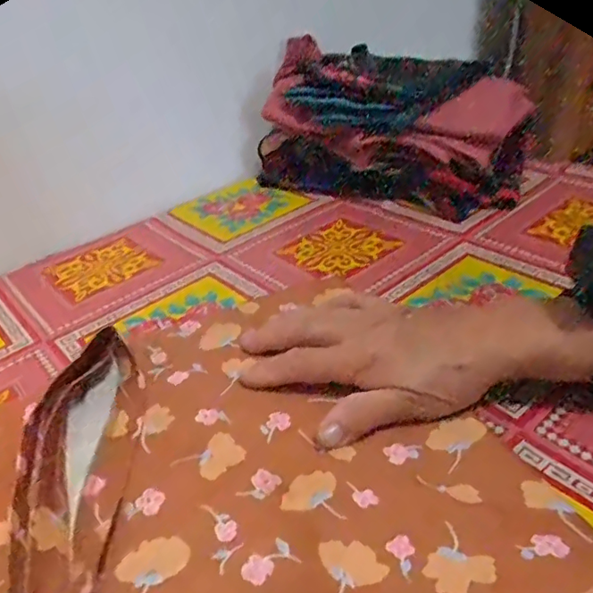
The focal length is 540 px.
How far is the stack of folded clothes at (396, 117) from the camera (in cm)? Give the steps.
Edge pixels: (266, 103), (527, 153)
Physical span ≈ 28.1 cm
Span in the image = √((527 − 266)² + (153 − 103)²) = 266 px
Distance from the camera = focal length × physical span / span in the image = 540 × 28.1 / 266 = 57.0 cm
